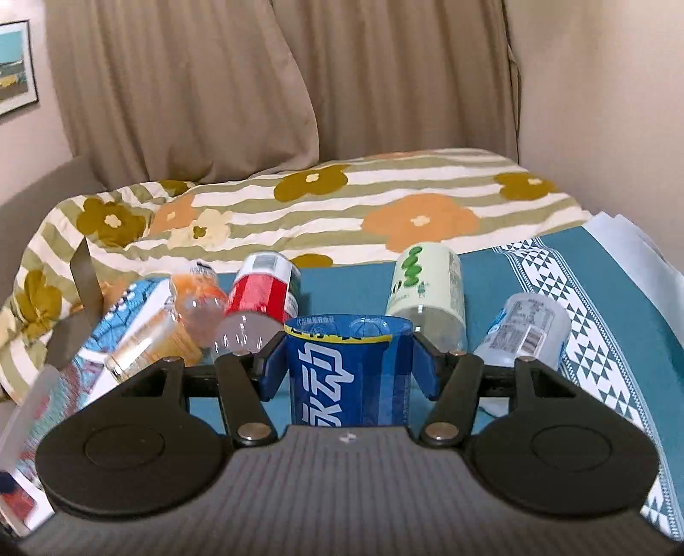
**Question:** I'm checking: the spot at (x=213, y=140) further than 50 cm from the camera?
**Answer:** Yes

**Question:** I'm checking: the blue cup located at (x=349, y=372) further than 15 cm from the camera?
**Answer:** No

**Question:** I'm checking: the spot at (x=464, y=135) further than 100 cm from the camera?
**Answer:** Yes

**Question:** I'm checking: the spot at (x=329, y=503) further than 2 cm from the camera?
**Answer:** Yes

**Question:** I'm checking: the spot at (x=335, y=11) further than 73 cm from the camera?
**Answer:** Yes

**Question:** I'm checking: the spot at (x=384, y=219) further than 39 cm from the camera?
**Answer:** Yes

